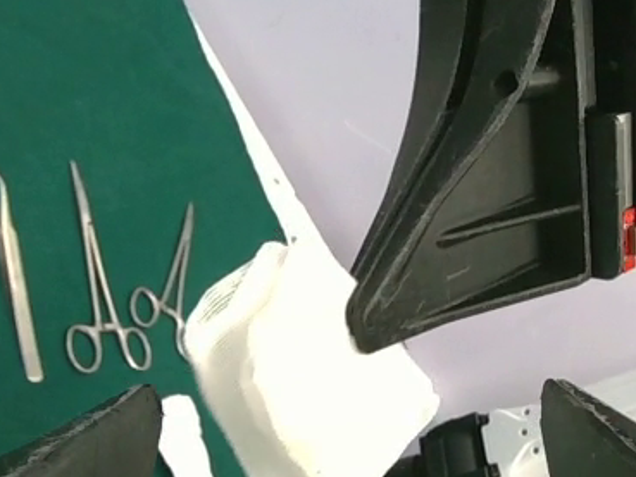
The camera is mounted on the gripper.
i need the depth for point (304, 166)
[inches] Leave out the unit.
31.2

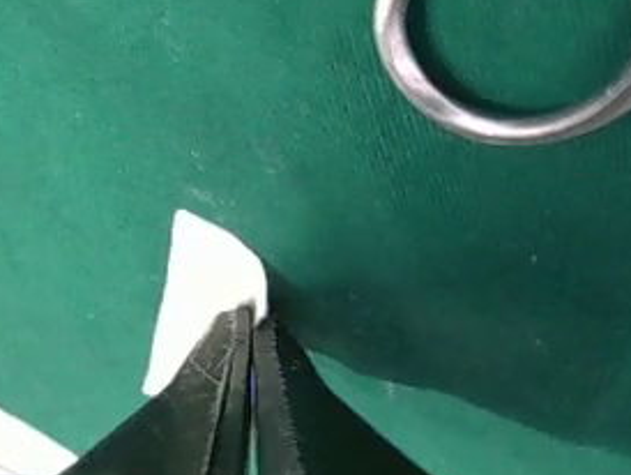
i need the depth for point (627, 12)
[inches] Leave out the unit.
3.0

